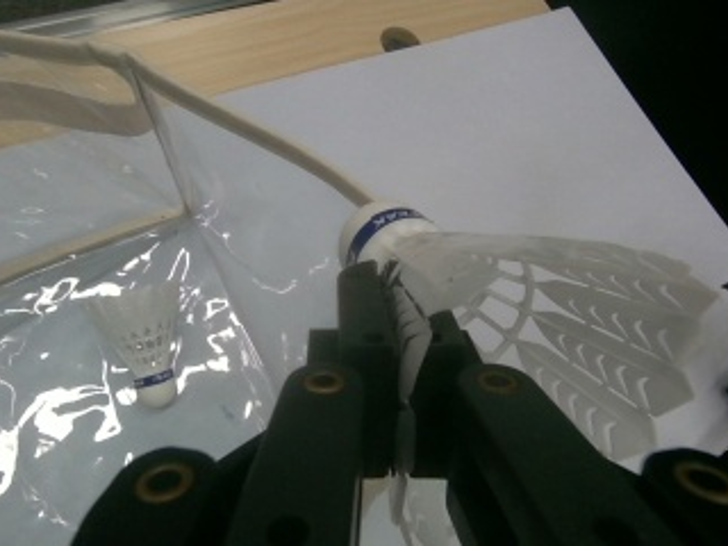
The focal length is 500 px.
How much distance separates the camera from the surface at (235, 424)?
A: 34.1 centimetres
B: 61.7 centimetres
A
How far is the surface at (697, 155) from me, looking through this camera?
A: 123.0 centimetres
B: 66.5 centimetres
B
What's the depth to the surface at (569, 371)?
A: 7.0 centimetres
B: 14.2 centimetres
C: 3.4 centimetres
B
Estimate the camera's range to the surface at (60, 301).
A: 32.6 centimetres
B: 60.2 centimetres
A
Find the distance between the surface at (176, 326) and the camera.
A: 69.3 centimetres
B: 137.8 centimetres
C: 17.5 centimetres
D: 34.8 centimetres
D
is the surface at (108, 308) closer than 10 centimetres to the camera
A: Yes
B: No
B
Is the surface at (21, 399) more distant from the camera than 50 centimetres?
A: Yes
B: No
B
